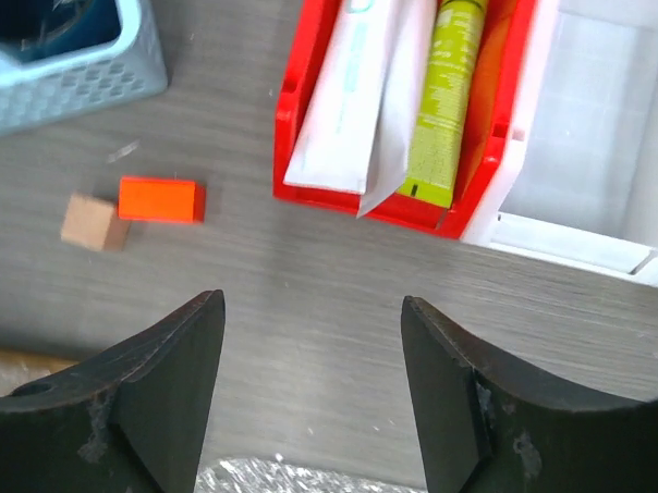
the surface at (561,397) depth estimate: 7.0 centimetres
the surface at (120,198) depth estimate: 30.3 centimetres
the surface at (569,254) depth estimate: 28.2 centimetres
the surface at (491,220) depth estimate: 27.4 centimetres
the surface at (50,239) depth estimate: 32.9 centimetres
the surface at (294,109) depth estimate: 24.9 centimetres
